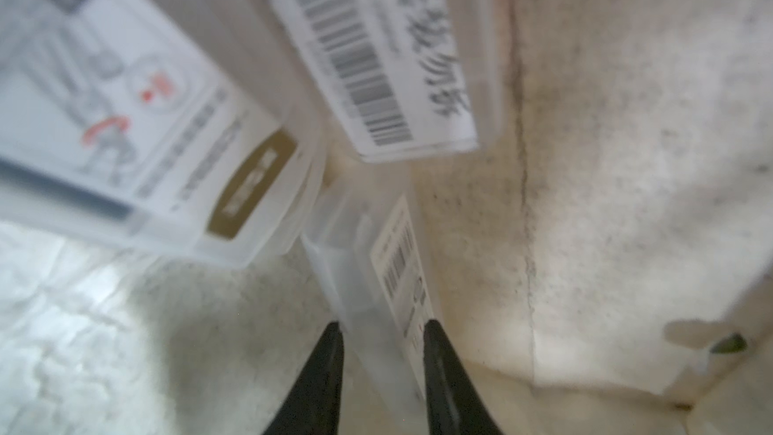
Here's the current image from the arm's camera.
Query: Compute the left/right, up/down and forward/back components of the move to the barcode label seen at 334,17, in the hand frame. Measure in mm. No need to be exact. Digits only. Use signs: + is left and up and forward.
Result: [10, 88, -2]
